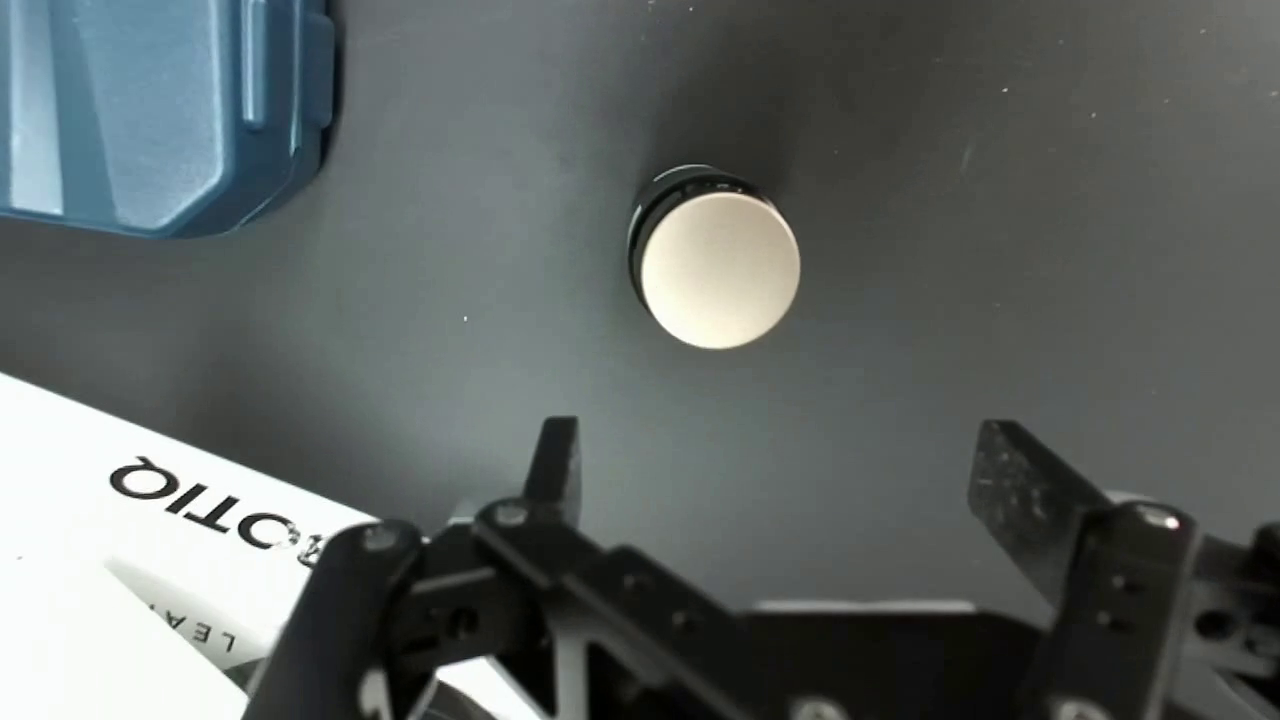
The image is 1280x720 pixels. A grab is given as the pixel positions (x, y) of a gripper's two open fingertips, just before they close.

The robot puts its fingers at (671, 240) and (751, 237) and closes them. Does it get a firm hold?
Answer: No

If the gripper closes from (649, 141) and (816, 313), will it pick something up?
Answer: Yes

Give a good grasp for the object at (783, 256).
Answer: [[623, 309], [803, 203]]

